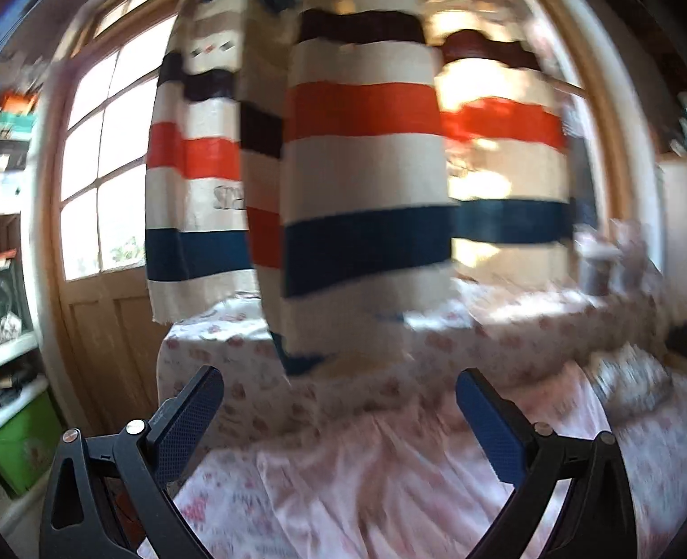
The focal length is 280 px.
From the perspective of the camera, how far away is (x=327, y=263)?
0.786 ft

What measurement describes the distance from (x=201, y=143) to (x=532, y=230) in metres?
0.455

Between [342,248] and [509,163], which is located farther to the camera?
[509,163]

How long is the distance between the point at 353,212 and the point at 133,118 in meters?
0.770

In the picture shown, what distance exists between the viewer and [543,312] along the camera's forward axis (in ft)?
1.222

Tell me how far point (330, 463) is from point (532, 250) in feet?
1.276

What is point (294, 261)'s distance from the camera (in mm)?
239

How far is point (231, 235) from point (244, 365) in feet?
0.661

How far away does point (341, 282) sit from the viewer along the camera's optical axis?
0.242m

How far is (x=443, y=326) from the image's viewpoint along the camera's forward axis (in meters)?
0.381

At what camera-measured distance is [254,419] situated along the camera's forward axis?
418 millimetres

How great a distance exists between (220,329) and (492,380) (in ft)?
1.497

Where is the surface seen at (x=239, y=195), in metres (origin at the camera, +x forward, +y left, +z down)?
(0.384, 0.156, -0.128)

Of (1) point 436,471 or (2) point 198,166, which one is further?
(2) point 198,166

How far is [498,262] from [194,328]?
48.5 cm

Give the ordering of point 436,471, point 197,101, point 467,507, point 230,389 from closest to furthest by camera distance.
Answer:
point 467,507
point 436,471
point 197,101
point 230,389

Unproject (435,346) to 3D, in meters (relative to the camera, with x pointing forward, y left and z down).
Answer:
(0.378, -0.133, 0.096)

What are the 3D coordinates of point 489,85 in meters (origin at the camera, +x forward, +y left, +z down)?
(0.275, -0.203, -0.271)

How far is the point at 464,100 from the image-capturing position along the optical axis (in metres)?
0.302

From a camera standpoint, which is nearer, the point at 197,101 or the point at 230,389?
the point at 197,101

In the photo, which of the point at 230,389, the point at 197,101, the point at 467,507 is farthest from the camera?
the point at 230,389

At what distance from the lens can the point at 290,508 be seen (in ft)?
0.761

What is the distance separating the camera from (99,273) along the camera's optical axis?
58.0 centimetres
